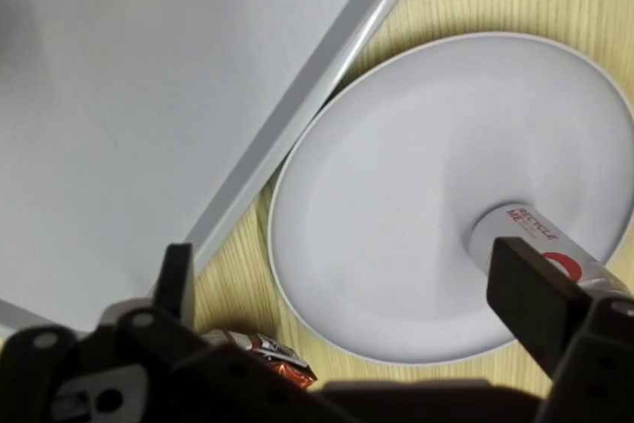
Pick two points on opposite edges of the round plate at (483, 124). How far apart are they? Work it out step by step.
Actual span ~ 26.1 cm
Edge pixels: (302, 320), (601, 70)
Apparent span = sqrt((601 - 302)**2 + (320 - 70)**2) = 390 px
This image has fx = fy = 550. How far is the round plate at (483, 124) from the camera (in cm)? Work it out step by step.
Depth = focal length * actual span / apparent span = 550 * 26.1 / 390 = 36.8 cm
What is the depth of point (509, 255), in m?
0.147
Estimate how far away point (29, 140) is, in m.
0.355
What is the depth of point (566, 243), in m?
0.347
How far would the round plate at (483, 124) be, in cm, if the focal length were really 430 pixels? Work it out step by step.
Depth = focal length * actual span / apparent span = 430 * 26.1 / 390 = 28.8 cm
